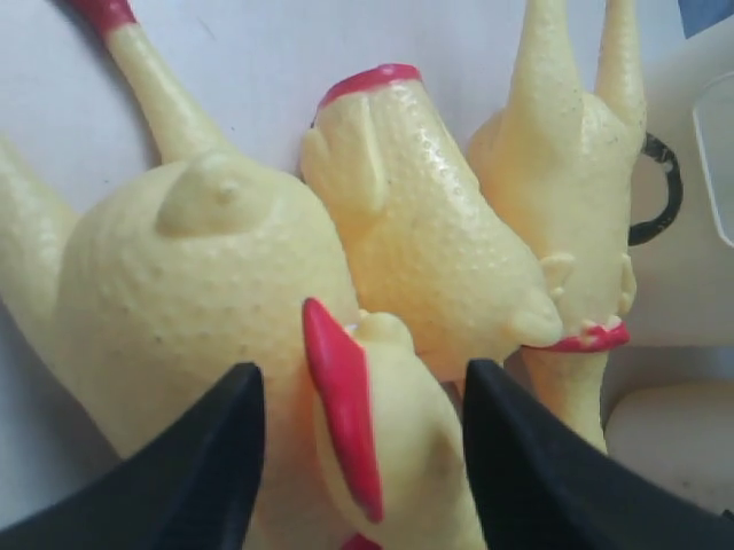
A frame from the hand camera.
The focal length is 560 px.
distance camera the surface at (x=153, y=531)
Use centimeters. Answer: 6.2 cm
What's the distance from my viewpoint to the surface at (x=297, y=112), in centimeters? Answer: 24.8 cm
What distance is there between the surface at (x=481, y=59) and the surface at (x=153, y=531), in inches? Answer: 12.7 in
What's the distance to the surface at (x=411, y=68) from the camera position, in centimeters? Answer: 22.7 cm
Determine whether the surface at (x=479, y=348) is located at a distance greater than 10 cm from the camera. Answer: yes
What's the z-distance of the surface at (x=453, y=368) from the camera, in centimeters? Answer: 20.6 cm
